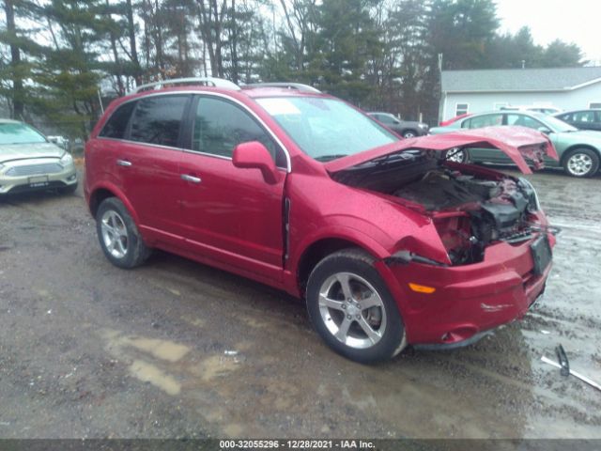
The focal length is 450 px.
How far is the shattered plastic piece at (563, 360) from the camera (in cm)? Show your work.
Endpoints: (559, 344), (567, 376)
Real size ≈ 22.4 cm
Size in pixels = √((567 - 559)² + (376 - 344)²) = 33 px
Depth = focal length × real size / size in pixels = 450 × 22.4 / 33 = 305.5 cm
